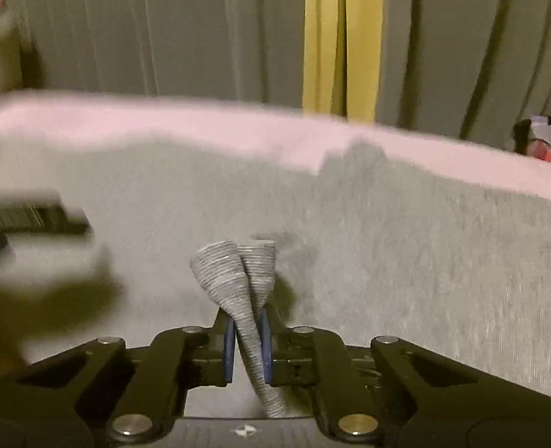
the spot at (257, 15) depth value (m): 1.03
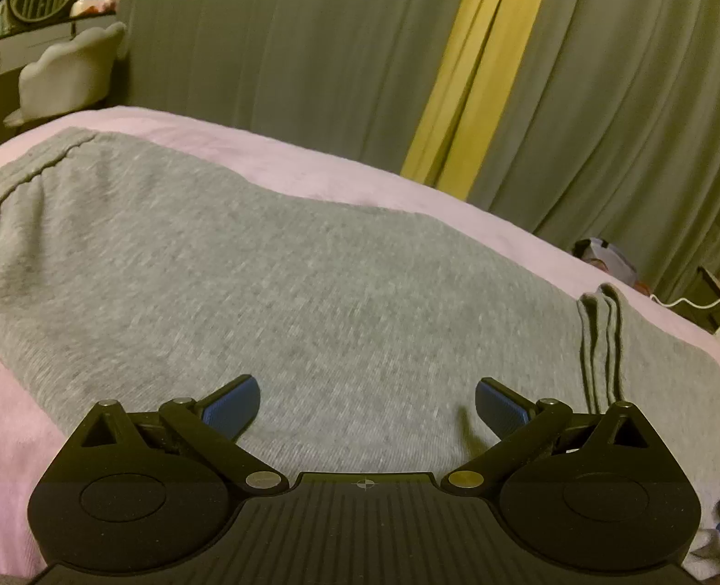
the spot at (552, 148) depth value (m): 0.91
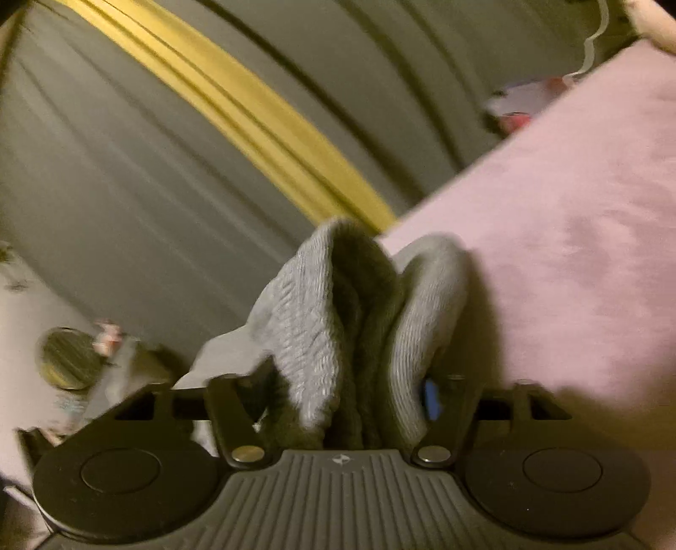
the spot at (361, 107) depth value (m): 0.85
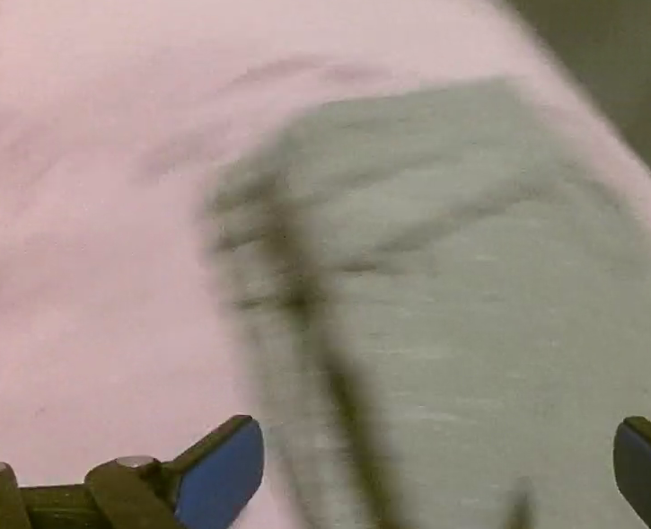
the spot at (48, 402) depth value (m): 0.16
